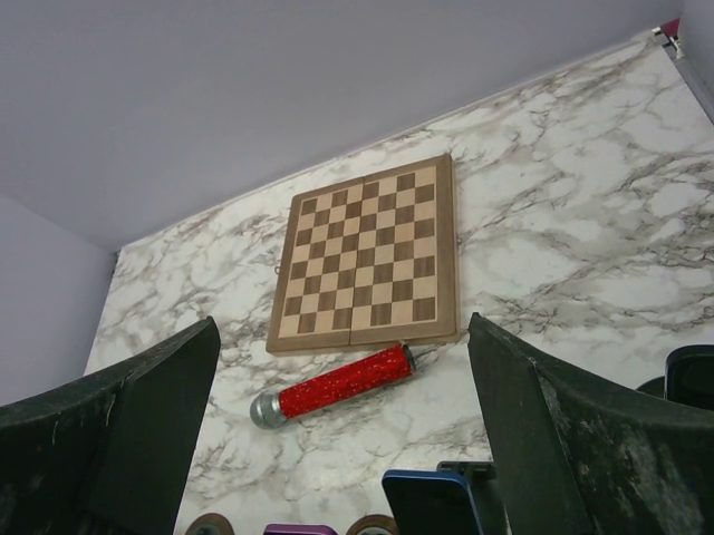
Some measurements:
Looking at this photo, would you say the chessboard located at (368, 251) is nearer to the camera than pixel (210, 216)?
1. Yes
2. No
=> 1
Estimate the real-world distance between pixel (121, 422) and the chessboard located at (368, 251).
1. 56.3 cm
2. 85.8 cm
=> 1
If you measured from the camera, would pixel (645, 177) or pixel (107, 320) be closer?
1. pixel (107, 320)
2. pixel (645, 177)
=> 2
